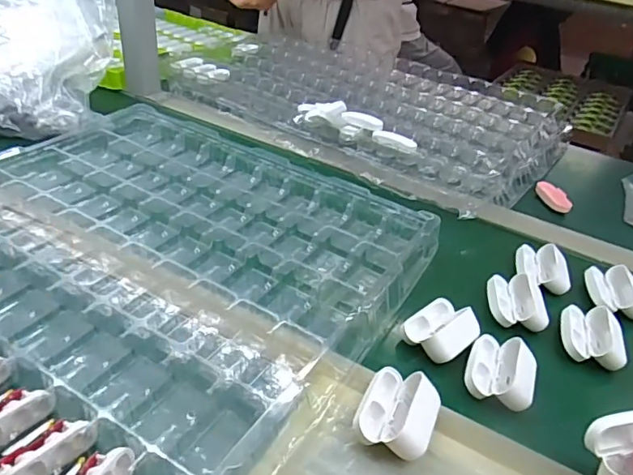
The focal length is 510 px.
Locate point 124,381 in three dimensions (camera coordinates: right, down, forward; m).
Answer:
(-0.147, 0.110, 0.396)

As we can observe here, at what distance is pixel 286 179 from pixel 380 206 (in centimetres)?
12.2

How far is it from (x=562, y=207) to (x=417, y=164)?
0.655 ft

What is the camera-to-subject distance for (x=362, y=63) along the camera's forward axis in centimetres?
101.2

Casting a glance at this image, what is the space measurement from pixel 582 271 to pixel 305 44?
74.0cm

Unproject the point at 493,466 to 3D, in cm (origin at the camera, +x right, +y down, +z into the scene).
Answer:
(12.8, 16.5, 36.9)

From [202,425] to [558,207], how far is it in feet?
1.755

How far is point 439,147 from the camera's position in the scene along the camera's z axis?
0.733 m

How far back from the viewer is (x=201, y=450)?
354mm

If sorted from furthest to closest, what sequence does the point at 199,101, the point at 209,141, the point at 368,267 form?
the point at 199,101
the point at 209,141
the point at 368,267

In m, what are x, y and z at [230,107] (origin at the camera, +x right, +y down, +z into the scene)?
(-0.134, -0.203, 0.807)

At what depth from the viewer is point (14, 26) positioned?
0.740 metres

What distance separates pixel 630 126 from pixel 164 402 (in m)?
2.465

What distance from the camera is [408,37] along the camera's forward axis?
1.945 m

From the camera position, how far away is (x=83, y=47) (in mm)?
756

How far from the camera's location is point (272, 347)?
443mm

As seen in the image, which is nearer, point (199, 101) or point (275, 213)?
point (275, 213)

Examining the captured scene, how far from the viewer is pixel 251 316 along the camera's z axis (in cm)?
45.5

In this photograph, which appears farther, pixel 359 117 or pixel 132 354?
pixel 359 117

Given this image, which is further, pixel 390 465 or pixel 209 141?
pixel 209 141

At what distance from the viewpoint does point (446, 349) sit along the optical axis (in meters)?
0.444

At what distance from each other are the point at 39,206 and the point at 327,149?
368mm

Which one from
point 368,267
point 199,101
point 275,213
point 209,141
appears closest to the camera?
point 368,267
